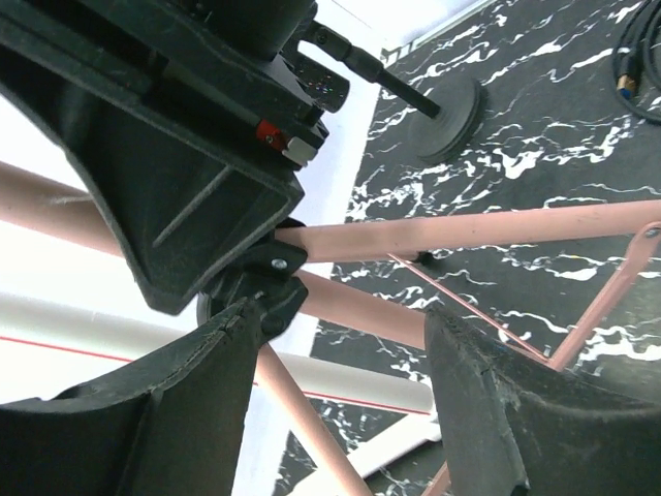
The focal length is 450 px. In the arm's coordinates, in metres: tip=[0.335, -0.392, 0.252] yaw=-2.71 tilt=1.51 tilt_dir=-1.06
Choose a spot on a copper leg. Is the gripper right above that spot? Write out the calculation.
Copper leg: pixel (275, 379)
Where the gripper would land: (654, 414)
Error right in the picture ≈ -0.057 m
Error up in the picture ≈ -0.009 m (measured in the arm's xy plane; from this camera angle, the point appears above the landing spot)
Picture right, in the arm's axes = (cos(yaw), sin(yaw)) = (cos(-2.71), sin(-2.71)) = (-0.908, -0.418)
Picture up, in the arm's axes = (-sin(yaw), cos(yaw)) = (0.418, -0.908)
Move = error right × picture right + error up × picture up = -0.057 × (-0.908, -0.418) + (-0.009) × (0.418, -0.908) = (0.048, 0.032) m
Target = tip + move = (0.335, -0.392) + (0.048, 0.032) = (0.383, -0.360) m
Distance to move = √(0.048² + 0.032²) = 0.058 m
Lined up (within 0.02 m)? 0.058 ≥ 0.02, so no
